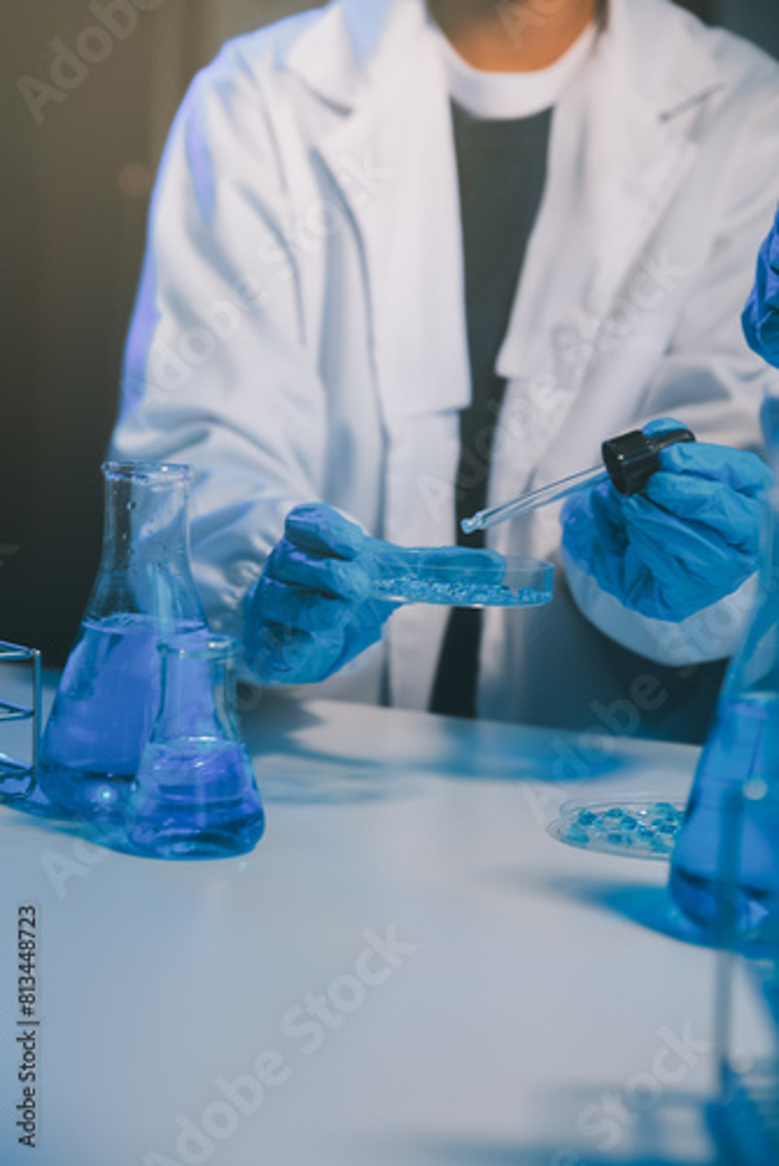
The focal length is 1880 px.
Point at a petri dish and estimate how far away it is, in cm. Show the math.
Position in the image: (462, 579)
Opposite edges: (376, 577), (551, 581)
Apparent size = sqrt((551 - 376)**2 + (581 - 577)**2) = 175 px
Actual size ~ 9.0 cm
Distance = focal length * actual size / apparent size = 1880 * 9.0 / 175 = 96.7 cm
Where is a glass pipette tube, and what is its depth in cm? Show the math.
Position in the image: (535, 500)
Opposite edges: (462, 528), (607, 472)
Apparent size = sqrt((607 - 462)**2 + (528 - 472)**2) = 155 px
Actual size ~ 8.0 cm
Distance = focal length * actual size / apparent size = 1880 * 8.0 / 155 = 97.0 cm
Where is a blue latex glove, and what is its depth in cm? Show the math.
Position in the image: (325, 595)
Opposite edges: (246, 651), (490, 551)
Apparent size = sqrt((490 - 246)**2 + (651 - 551)**2) = 264 px
Actual size ~ 14.7 cm
Distance = focal length * actual size / apparent size = 1880 * 14.7 / 264 = 104.7 cm
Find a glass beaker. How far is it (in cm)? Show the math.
Position in the image: (122, 640)
Opposite edges: (80, 817), (164, 467)
Apparent size = sqrt((164 - 80)**2 + (817 - 467)**2) = 360 px
Actual size ~ 17.6 cm
Distance = focal length * actual size / apparent size = 1880 * 17.6 / 360 = 91.9 cm
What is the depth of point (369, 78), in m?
1.384
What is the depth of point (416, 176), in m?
1.374
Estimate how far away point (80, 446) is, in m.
1.447
